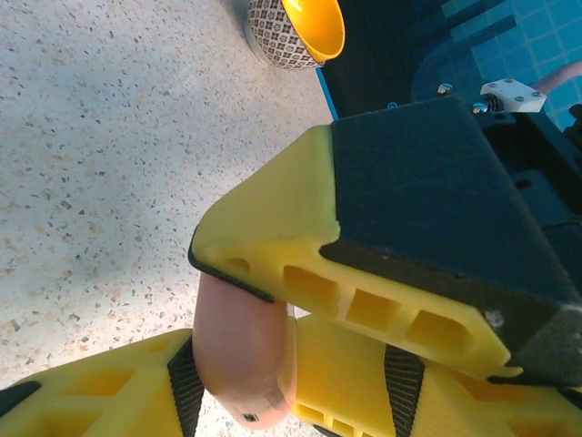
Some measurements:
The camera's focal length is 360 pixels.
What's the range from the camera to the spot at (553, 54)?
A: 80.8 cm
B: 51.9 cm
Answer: B: 51.9 cm
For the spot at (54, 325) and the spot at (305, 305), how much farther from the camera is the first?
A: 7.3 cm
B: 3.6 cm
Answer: A: 7.3 cm
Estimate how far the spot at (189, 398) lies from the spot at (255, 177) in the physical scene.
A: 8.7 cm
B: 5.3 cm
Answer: B: 5.3 cm
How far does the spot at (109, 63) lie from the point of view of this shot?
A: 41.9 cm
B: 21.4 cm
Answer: B: 21.4 cm
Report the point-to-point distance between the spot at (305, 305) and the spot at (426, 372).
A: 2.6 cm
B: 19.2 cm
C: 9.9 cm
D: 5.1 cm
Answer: A: 2.6 cm
